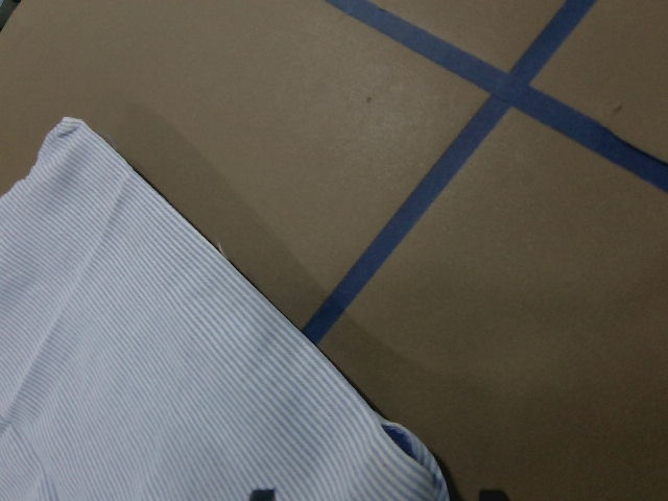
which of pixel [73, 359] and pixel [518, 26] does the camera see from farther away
pixel [73, 359]
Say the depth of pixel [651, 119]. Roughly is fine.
7 in
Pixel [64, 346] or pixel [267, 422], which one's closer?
pixel [267, 422]
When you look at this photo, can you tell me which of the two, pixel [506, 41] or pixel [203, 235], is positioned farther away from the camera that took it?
pixel [203, 235]
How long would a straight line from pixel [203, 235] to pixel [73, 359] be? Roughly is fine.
4 in
